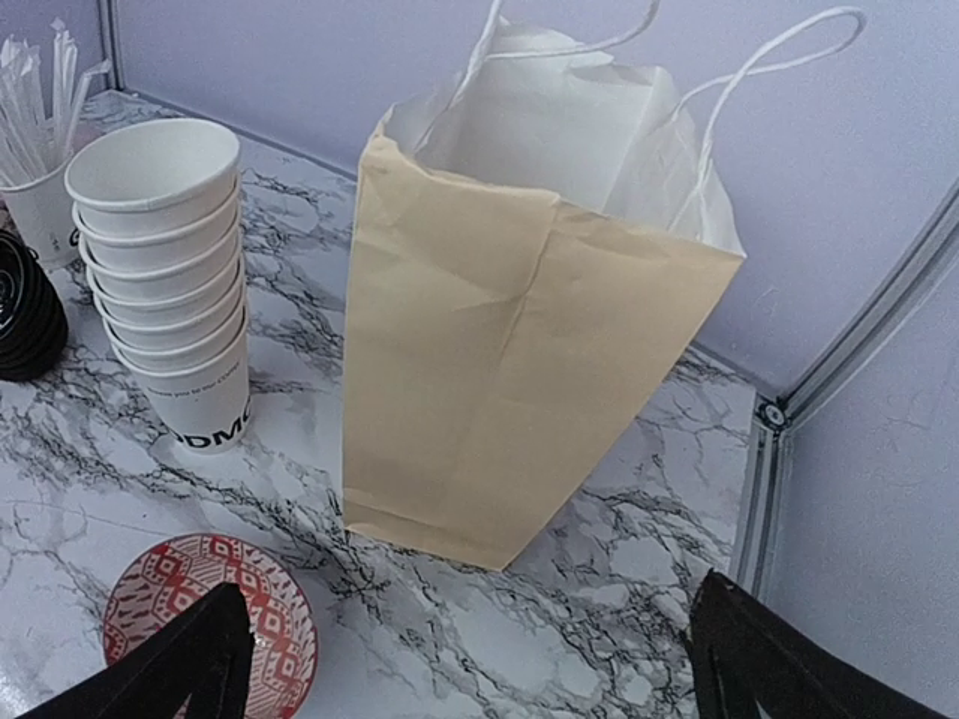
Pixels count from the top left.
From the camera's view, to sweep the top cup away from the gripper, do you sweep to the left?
yes
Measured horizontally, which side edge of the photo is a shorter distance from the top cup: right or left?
left
